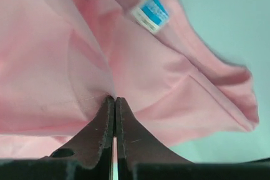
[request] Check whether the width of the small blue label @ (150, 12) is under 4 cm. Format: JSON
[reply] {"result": true}
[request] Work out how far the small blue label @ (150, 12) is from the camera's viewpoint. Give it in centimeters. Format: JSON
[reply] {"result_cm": 18.5}
